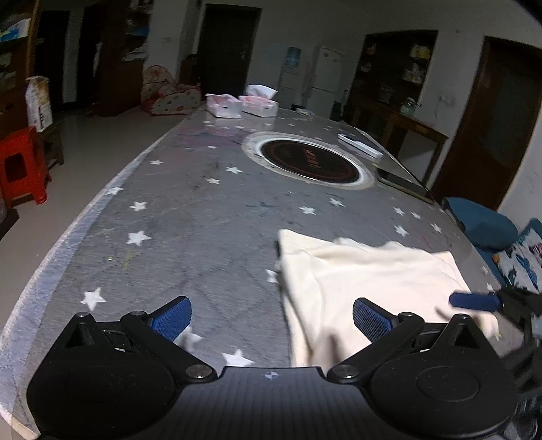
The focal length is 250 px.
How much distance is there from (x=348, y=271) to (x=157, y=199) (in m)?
0.258

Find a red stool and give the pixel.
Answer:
(22,163)

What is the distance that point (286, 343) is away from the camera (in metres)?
0.194

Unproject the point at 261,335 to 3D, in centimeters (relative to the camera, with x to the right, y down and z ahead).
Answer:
(-0.9, 8.1, 19.6)

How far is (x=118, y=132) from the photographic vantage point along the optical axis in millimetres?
2273

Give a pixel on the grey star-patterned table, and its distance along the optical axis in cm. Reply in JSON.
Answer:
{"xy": [190, 217], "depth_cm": 29.6}

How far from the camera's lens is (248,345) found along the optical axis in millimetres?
186

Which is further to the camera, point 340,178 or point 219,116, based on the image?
point 219,116

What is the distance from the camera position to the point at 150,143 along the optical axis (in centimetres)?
210.4

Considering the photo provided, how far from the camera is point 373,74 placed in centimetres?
346.9

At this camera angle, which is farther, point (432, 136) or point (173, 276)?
point (432, 136)

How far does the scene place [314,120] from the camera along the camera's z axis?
93.2 centimetres

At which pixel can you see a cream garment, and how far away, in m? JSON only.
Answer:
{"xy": [366, 281], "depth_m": 0.245}

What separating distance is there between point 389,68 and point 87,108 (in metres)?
4.833

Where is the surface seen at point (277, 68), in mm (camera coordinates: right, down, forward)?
(97, -3151, 3934)

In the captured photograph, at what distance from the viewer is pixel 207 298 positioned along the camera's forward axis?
21.3 centimetres

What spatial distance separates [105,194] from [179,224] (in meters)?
0.139

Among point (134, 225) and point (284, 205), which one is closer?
point (134, 225)

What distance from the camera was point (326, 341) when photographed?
0.179 metres

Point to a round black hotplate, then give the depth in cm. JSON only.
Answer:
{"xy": [307, 162], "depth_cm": 53.6}

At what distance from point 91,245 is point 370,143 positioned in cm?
92.0
